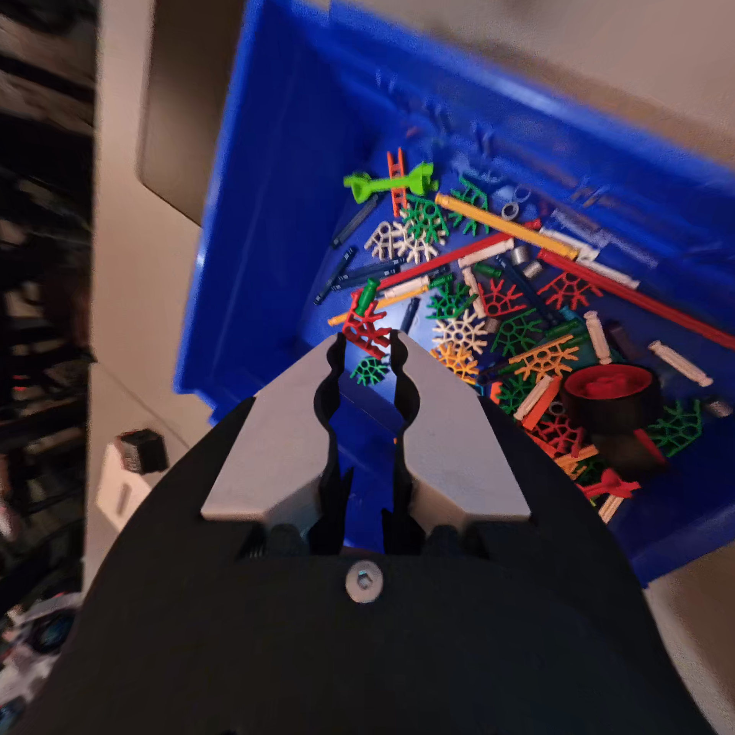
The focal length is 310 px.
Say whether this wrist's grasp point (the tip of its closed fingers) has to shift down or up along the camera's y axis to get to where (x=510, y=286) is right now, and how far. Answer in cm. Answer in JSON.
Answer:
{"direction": "up", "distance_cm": 3.6}

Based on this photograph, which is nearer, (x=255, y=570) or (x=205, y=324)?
(x=255, y=570)

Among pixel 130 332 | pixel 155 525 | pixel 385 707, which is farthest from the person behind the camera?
pixel 130 332

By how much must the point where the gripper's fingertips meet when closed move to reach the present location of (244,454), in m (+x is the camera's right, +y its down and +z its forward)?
(-0.030, 0.037, -0.076)

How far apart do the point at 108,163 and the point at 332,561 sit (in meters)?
0.448

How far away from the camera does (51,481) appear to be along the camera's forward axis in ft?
5.962

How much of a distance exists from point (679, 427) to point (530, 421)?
0.249 ft

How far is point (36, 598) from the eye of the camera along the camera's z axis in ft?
6.803

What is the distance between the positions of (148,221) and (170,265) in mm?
48

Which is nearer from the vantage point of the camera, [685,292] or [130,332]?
[685,292]

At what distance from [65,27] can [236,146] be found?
4.122 feet

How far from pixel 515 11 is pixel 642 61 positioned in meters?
0.068

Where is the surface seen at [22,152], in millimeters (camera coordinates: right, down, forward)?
(-1395, -866, 1245)

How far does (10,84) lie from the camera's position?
51.83 inches

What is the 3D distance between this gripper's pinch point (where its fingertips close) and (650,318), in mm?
158

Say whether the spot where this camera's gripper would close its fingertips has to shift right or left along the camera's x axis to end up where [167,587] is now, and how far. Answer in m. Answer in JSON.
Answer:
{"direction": "left", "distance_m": 0.034}

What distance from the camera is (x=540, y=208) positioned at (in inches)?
6.67

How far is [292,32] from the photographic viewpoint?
129 millimetres

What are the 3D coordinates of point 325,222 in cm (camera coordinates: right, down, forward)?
(-3.0, -10.4, 22.1)

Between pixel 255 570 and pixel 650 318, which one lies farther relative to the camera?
pixel 650 318

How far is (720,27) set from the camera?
13.5 centimetres

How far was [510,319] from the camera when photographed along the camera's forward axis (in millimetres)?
195

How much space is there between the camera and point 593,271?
0.171m

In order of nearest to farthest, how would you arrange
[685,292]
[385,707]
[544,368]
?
[385,707] → [685,292] → [544,368]

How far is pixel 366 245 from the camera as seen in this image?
0.731 feet

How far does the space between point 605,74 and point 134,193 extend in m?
0.395

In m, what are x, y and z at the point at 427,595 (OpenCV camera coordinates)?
(0.009, 0.035, 0.047)
